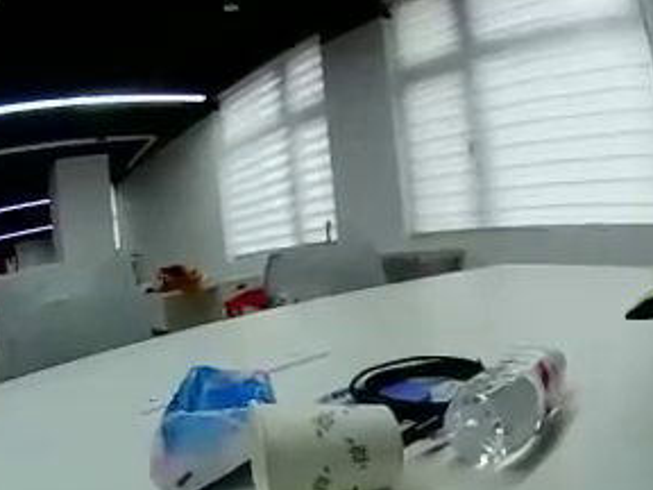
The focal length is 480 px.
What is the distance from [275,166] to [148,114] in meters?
2.098

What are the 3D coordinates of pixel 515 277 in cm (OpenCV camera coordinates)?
(56.3, 8.4, 136.8)

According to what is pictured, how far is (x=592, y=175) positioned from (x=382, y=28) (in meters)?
1.785

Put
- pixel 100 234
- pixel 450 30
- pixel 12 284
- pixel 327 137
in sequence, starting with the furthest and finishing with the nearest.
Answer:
1. pixel 100 234
2. pixel 327 137
3. pixel 450 30
4. pixel 12 284

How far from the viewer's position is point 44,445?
437mm

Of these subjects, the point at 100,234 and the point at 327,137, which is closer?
the point at 327,137

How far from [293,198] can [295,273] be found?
1.885 metres

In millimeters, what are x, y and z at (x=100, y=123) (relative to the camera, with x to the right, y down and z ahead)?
(-2576, -1515, 5006)

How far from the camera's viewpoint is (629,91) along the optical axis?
2.010 meters

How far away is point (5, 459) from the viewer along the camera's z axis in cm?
40.8

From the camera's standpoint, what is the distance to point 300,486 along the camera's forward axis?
233mm

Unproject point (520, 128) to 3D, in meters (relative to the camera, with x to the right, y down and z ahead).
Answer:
(1.034, -0.698, 2.495)

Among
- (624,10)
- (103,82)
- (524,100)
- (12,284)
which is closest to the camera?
(12,284)

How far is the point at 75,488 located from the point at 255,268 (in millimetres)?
4107

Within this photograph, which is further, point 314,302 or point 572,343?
point 314,302

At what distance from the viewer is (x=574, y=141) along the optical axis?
226.4 cm

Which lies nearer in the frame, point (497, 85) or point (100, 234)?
point (497, 85)

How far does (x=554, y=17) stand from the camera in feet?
7.471

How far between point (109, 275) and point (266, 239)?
303.1cm

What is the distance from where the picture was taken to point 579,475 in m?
0.245

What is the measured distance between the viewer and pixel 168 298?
325.8 centimetres

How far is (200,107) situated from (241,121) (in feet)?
2.916

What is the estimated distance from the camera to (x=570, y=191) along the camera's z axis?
2301 mm
